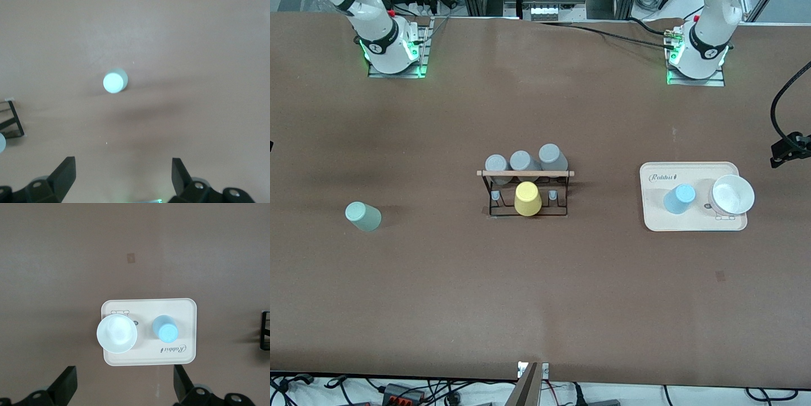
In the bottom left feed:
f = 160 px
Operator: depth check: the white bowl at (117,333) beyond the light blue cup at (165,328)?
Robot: Yes.
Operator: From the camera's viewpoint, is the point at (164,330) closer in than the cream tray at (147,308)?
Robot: Yes.
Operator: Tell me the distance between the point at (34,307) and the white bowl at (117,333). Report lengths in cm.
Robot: ~28.2 cm.
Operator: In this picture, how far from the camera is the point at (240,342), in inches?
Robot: ~21.6 in.
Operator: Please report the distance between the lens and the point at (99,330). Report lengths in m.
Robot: ~0.489 m.
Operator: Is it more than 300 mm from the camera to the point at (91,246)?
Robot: Yes.
